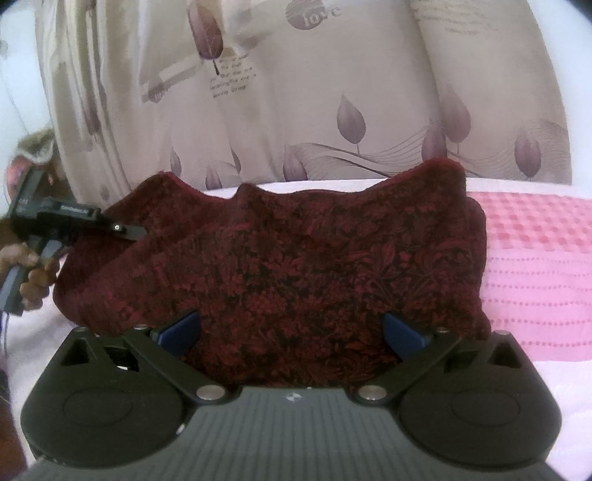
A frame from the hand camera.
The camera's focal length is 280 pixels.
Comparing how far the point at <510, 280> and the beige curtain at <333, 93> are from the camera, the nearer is the point at <510, 280>.
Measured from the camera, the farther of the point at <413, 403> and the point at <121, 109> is the point at <121, 109>.
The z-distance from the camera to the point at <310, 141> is 20.0 in.
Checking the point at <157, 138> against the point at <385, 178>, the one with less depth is the point at <385, 178>.
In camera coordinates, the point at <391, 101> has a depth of 15.6 in.
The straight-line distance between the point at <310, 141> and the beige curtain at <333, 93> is 4.3 in.
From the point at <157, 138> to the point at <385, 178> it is 24.4 in.
